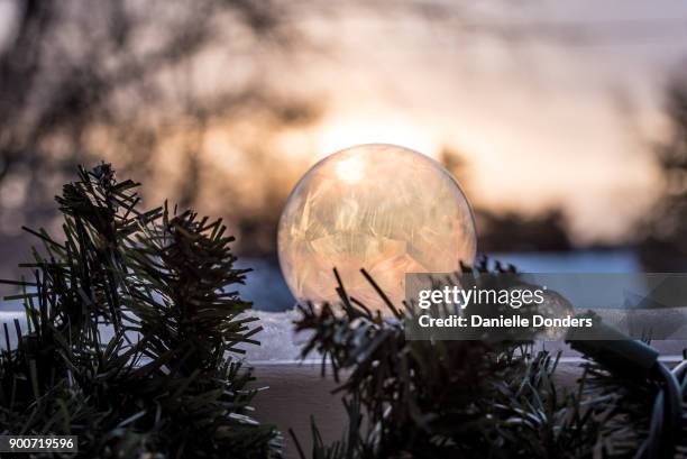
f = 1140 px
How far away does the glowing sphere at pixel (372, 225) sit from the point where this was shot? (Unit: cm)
The depth of the glowing sphere at pixel (372, 225) is 54.8cm.
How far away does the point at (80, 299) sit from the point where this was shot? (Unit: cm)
The depth of the point at (80, 299) is 44.4cm.
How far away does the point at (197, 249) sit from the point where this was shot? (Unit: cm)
The depth of the point at (197, 249) is 43.1cm.
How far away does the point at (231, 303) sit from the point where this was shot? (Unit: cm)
The depth of the point at (231, 303) is 43.9cm.
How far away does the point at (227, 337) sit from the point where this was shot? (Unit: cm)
The depth of the point at (227, 337) is 44.5cm.
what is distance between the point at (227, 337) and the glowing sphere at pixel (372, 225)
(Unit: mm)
Between the point at (227, 337) and the glowing sphere at pixel (372, 225), the distance is 126mm.
